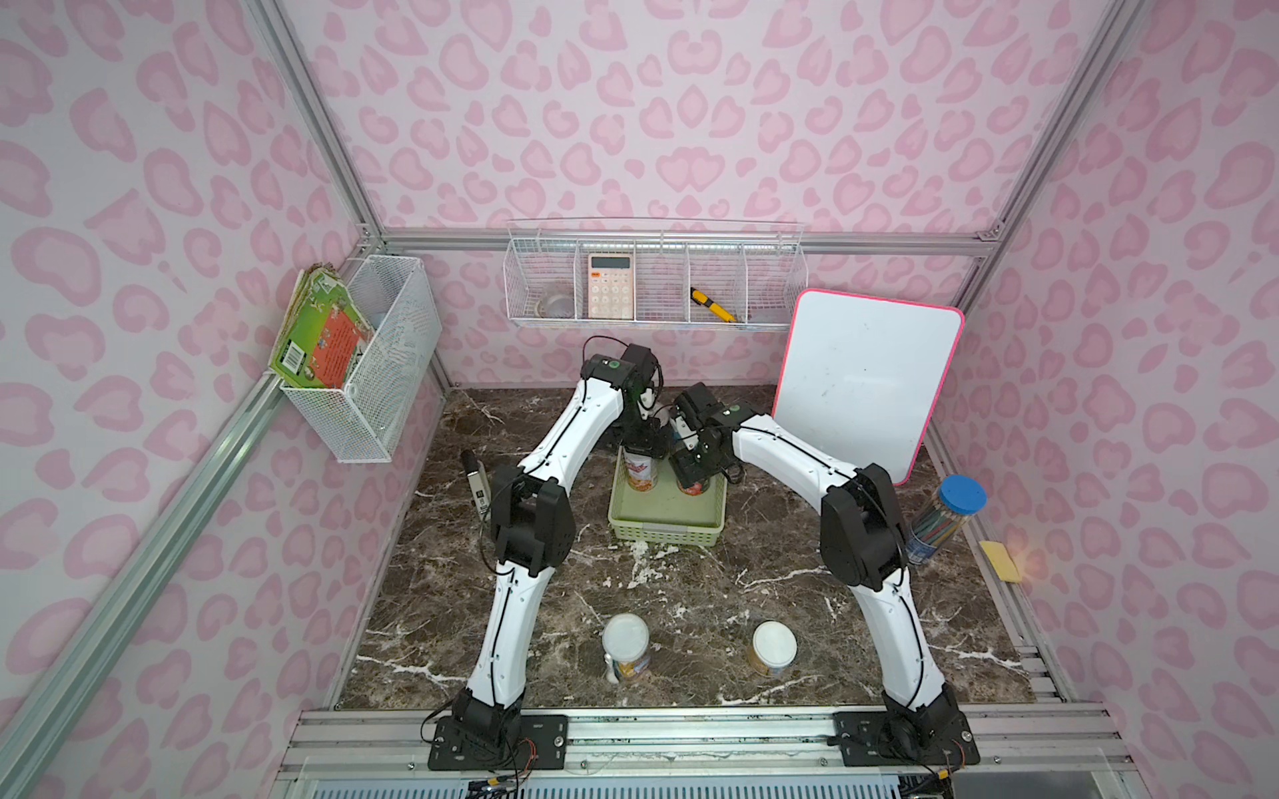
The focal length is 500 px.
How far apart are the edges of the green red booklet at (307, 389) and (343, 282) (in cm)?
17.5
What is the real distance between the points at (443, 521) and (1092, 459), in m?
1.154
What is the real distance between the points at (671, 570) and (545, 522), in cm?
40.2
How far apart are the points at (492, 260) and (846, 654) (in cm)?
98.5
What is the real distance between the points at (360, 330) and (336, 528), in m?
0.351
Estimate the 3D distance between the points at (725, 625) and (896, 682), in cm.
28.9
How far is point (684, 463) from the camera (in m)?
0.900
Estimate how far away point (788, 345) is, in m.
0.921
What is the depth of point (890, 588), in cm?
60.6
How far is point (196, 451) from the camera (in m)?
0.612
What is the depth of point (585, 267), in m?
0.970
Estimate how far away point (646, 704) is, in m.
0.788
